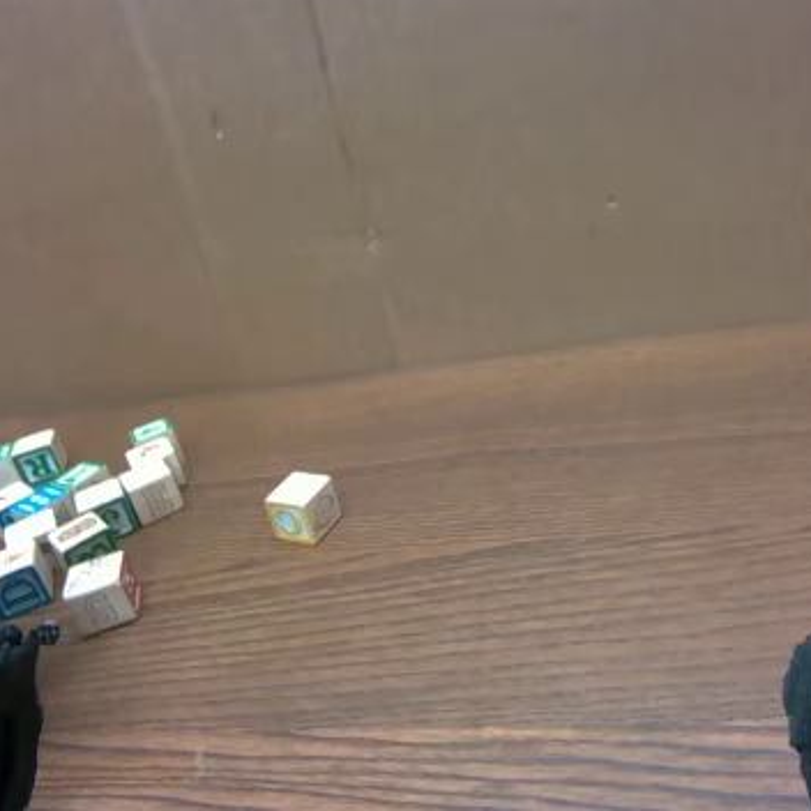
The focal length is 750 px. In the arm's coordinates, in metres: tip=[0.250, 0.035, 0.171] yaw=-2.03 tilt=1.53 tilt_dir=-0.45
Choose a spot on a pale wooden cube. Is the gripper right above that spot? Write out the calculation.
Pale wooden cube: at (302, 503)
Where the gripper would land: below the image
Gap right in the image ≈ -0.111 m
Gap up in the image ≈ 0.289 m
Image right, in the arm's axes = (cos(yaw), sin(yaw)) = (cos(-2.03), sin(-2.03)) = (-0.443, -0.896)
Image up, in the arm's axes = (-sin(yaw), cos(yaw)) = (0.896, -0.443)
Move = gap right * image right + gap up * image up = -0.111 * (-0.443, -0.896) + 0.289 * (0.896, -0.443) = (0.308, -0.029) m
Target = tip + move = (0.250, 0.035) + (0.308, -0.029) = (0.558, 0.006) m
Distance to move = sqrt(0.308^2 + (-0.029)^2) = 0.309 m
Lined up (within 0.02 m)? 0.309 >= 0.02, so no
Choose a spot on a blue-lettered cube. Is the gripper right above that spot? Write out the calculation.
Blue-lettered cube: at (14, 567)
Where the gripper would land: below the image
Gap right in the image ≈ -0.281 m
Gap up in the image ≈ 0.269 m
Image right, in the arm's axes = (cos(yaw), sin(yaw)) = (cos(-2.03), sin(-2.03)) = (-0.443, -0.896)
Image up, in the arm's axes = (-sin(yaw), cos(yaw)) = (0.896, -0.443)
Move = gap right * image right + gap up * image up = -0.281 * (-0.443, -0.896) + 0.269 * (0.896, -0.443) = (0.366, 0.133) m
Target = tip + move = (0.250, 0.035) + (0.366, 0.133) = (0.616, 0.168) m
Distance to move = sqrt(0.366^2 + 0.133^2) = 0.389 m
Lined up (within 0.02 m)? 0.389 >= 0.02, so no
